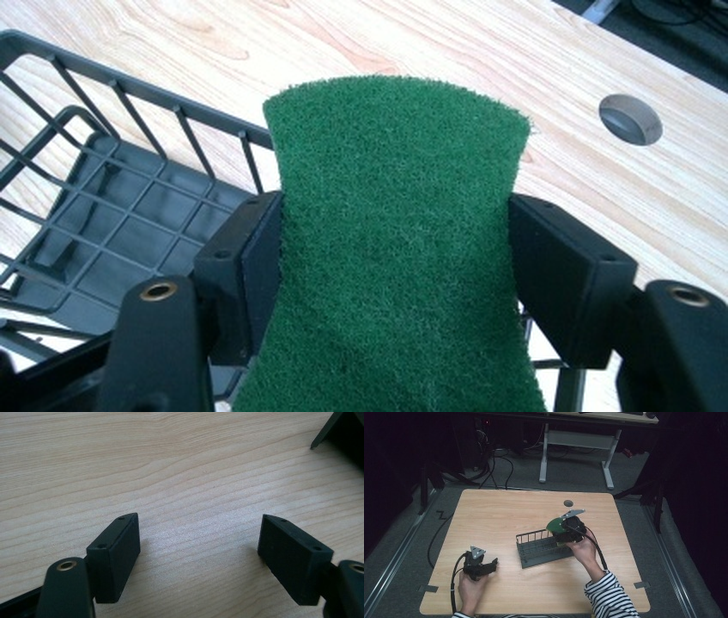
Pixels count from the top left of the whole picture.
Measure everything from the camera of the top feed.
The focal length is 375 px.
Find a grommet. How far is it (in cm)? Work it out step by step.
Position in the image: (629, 119)
Edge pixels: (601, 100), (658, 138)
Size in the image = √((658 - 601)² + (138 - 100)²) = 69 px
True size ≈ 5.1 cm
Distance = focal length · true size / size in the image = 375 · 5.1 / 69 = 27.7 cm
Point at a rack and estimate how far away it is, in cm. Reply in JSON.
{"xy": [112, 213], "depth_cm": 18.7}
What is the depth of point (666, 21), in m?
1.47
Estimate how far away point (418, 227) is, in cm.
8.9
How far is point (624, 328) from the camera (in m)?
0.07
